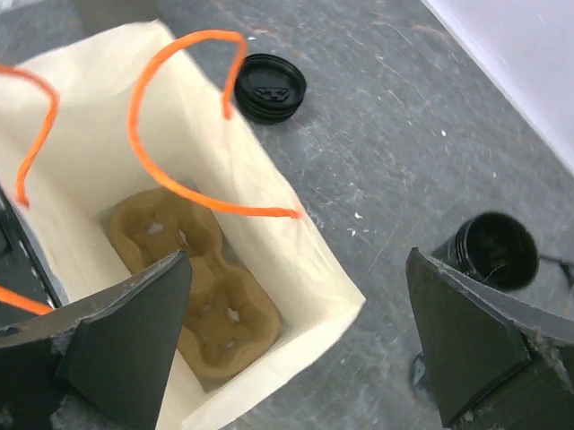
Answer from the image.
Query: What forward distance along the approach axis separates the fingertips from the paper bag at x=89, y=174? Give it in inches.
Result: About 5.9 in along the axis.
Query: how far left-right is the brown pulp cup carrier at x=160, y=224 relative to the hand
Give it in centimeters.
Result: About 16.4 cm to the left, I think.
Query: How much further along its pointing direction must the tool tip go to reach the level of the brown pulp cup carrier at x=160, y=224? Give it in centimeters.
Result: Something like 19.6 cm.
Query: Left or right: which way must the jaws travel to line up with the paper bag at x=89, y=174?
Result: That's left.
